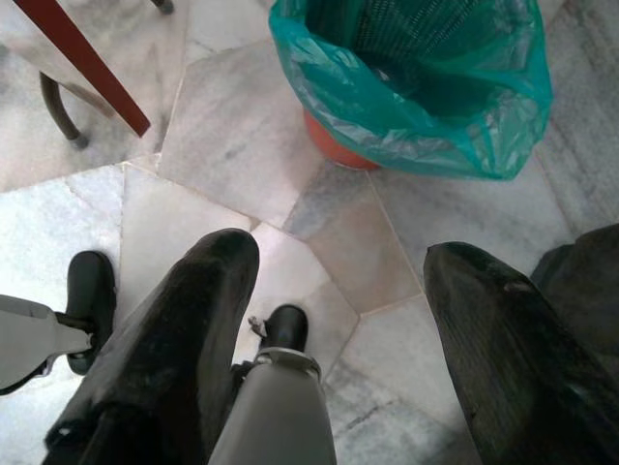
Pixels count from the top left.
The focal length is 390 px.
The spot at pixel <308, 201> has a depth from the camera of 656 mm.
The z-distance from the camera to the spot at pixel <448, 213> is 664 mm.
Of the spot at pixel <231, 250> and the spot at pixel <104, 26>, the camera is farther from the spot at pixel <104, 26>.
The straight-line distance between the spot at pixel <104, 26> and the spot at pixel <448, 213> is 669 mm.
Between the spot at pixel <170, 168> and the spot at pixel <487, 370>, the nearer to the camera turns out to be the spot at pixel <487, 370>.
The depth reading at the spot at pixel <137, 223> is 642 mm.
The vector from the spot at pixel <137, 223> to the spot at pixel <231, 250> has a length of 614 mm.
